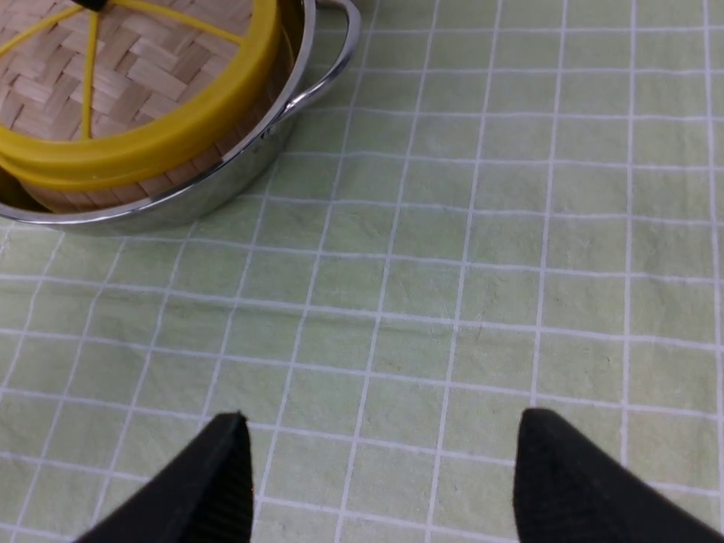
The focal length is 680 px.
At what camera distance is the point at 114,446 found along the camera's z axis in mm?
420

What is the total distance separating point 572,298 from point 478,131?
141mm

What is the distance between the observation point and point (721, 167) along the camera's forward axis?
1.430 feet

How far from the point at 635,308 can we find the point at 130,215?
307mm

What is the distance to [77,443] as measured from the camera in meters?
0.42

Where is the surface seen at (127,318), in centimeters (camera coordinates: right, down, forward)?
(-15.8, 3.2, 46.0)

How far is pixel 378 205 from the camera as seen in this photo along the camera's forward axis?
0.47 metres

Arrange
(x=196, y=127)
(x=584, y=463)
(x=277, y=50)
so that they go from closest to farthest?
(x=584, y=463), (x=196, y=127), (x=277, y=50)

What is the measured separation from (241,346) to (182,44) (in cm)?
19.5

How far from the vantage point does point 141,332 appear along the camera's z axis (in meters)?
0.45

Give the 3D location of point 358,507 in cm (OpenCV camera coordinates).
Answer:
(-0.2, 13.1, 37.9)

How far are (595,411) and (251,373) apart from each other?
0.670ft

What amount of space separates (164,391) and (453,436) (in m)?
0.18

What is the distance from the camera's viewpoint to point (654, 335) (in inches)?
15.49

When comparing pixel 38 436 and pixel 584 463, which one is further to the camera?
pixel 38 436

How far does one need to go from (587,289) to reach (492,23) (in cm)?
23.2

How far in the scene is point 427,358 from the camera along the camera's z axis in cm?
41.1

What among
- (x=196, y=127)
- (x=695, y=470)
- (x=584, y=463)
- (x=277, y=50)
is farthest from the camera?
(x=277, y=50)

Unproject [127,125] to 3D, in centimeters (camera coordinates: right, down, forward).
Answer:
(-14.3, -8.9, 41.9)

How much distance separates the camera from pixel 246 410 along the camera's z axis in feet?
1.36

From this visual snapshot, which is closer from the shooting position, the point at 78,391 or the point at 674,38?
the point at 78,391

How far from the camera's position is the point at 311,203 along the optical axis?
1.568 feet

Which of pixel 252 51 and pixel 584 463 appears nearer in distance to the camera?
pixel 584 463
